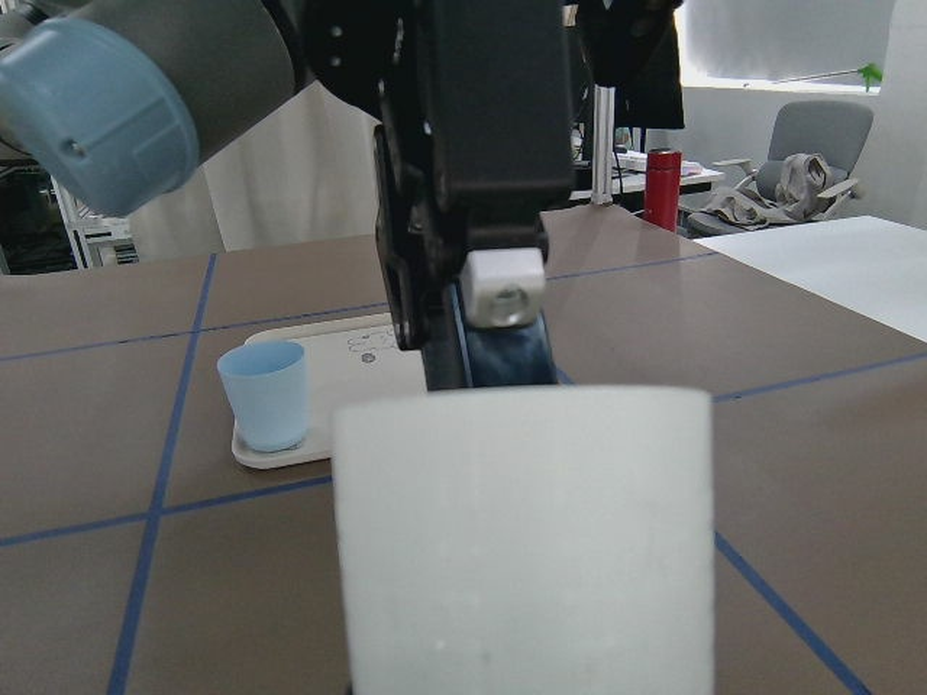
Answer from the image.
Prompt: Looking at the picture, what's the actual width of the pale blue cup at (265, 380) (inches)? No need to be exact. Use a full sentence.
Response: The pale blue cup at (265, 380) is approximately 3in in width.

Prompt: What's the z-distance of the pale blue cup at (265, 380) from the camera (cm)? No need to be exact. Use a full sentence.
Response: Measured from the camera, the pale blue cup at (265, 380) is 57cm away.

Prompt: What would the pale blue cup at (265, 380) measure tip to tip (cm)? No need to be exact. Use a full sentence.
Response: Along its longest axis, the pale blue cup at (265, 380) measures 10cm.

